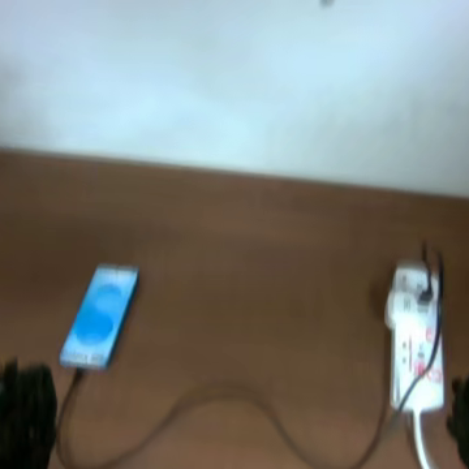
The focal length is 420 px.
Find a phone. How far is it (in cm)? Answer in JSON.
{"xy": [103, 310], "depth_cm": 63.9}
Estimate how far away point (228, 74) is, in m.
0.664
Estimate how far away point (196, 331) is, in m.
0.623
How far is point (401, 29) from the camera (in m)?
0.563
